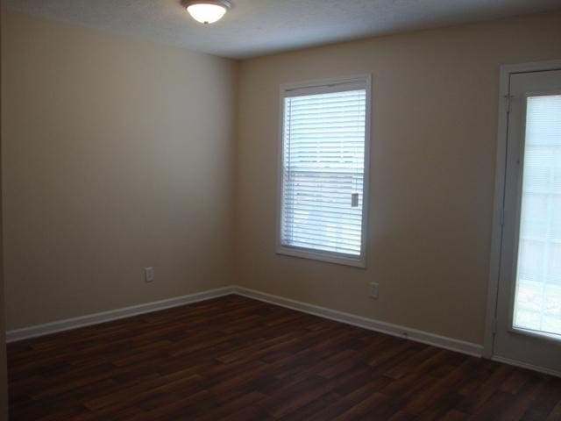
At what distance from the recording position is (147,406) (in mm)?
2938

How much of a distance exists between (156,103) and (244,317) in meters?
2.17

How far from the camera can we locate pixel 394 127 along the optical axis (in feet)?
14.0

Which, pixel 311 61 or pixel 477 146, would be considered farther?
pixel 311 61

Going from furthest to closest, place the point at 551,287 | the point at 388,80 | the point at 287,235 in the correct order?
the point at 287,235 > the point at 388,80 > the point at 551,287

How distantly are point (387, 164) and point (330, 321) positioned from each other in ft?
5.02

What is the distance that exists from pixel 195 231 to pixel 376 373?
2.46 meters

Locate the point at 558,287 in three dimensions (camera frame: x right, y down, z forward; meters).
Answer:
(1.90, 0.52, 3.44)

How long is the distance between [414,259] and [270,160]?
72.5 inches

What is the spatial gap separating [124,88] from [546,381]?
4030 mm

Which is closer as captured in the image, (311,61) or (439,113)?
(439,113)

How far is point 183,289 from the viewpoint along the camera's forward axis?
201 inches

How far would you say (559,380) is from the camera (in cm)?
343

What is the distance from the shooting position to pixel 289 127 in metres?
5.04

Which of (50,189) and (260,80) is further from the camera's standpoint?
(260,80)

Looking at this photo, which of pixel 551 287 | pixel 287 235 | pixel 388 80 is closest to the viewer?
pixel 551 287

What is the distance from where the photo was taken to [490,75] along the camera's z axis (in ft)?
12.2

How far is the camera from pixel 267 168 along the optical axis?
525 centimetres

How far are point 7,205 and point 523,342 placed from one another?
3958 mm

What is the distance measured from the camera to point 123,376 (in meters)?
3.34

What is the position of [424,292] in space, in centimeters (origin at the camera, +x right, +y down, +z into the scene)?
(118, 67, 413)

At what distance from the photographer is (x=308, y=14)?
146 inches

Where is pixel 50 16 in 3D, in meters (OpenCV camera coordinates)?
(-1.77, -1.49, 3.88)
